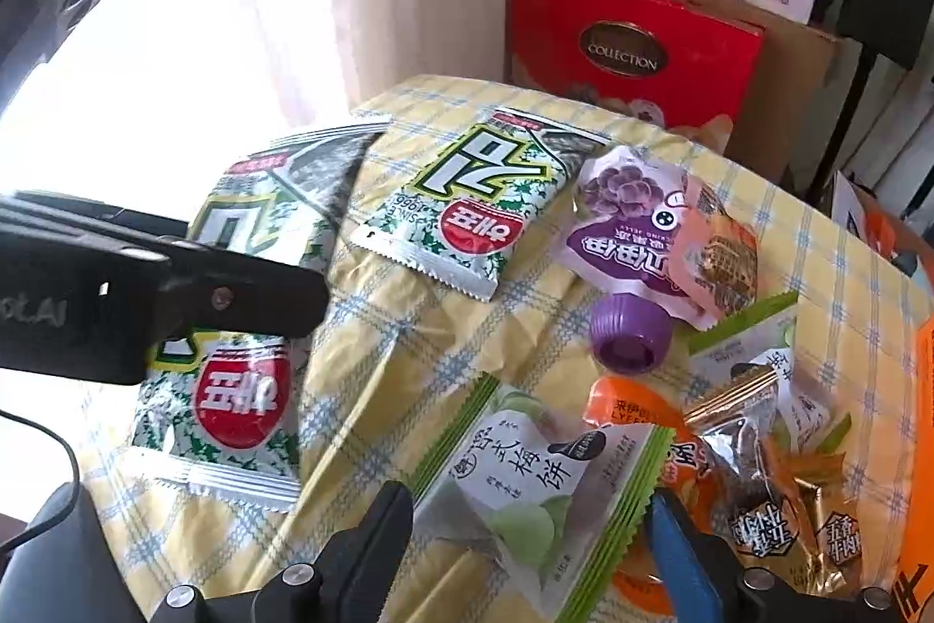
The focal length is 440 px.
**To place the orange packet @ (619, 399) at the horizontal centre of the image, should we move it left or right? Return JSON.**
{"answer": "left"}

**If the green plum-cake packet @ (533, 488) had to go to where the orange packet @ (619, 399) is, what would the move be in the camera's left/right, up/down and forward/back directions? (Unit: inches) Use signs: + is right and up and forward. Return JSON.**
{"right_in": 1.2, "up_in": 0.8, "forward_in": 1.6}

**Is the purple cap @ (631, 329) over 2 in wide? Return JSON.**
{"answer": false}

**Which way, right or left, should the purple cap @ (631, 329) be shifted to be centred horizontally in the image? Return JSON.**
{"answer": "left"}

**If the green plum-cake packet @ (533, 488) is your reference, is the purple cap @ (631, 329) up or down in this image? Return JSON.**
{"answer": "up"}

